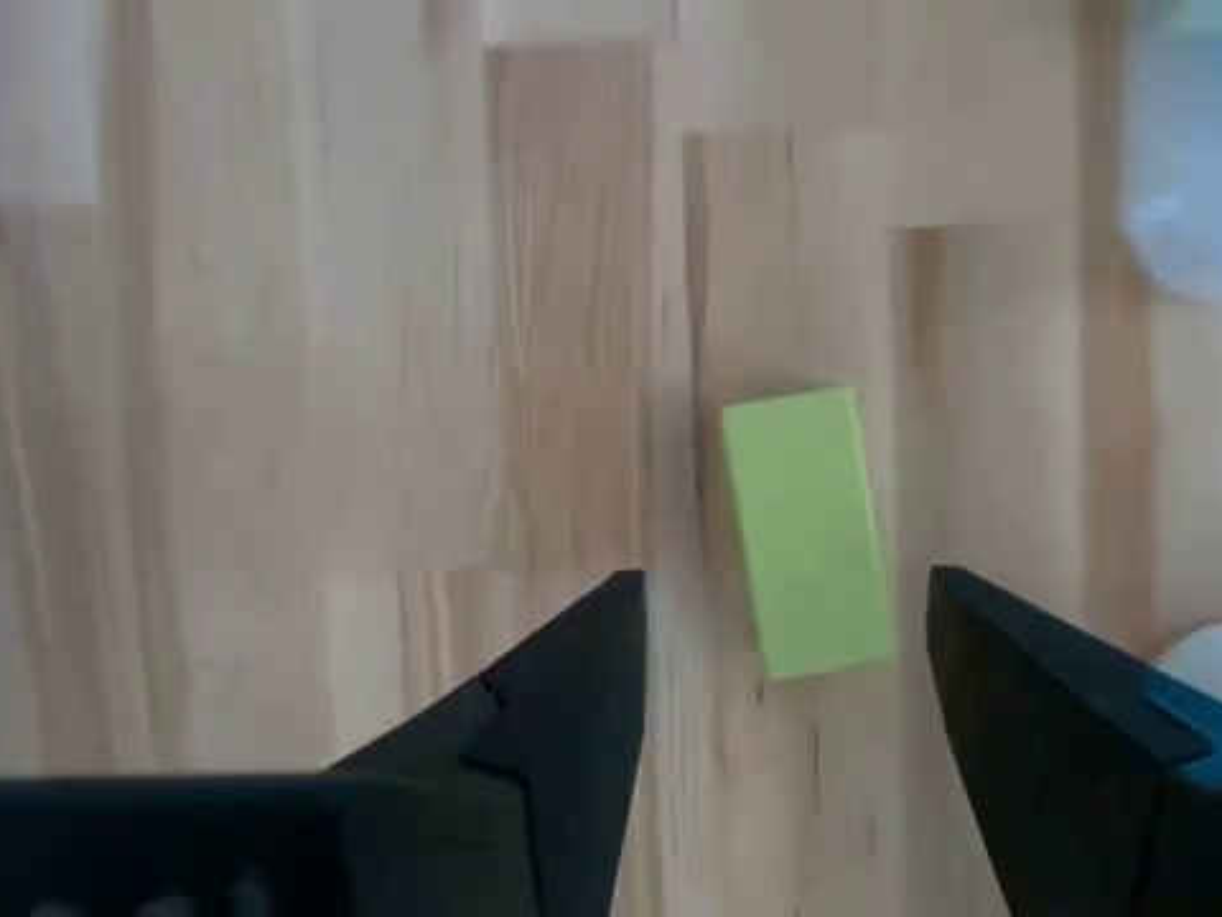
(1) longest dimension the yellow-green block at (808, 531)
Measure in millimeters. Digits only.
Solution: 61
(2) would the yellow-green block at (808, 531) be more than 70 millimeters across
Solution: nope
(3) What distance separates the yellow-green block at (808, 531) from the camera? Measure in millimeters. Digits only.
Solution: 180
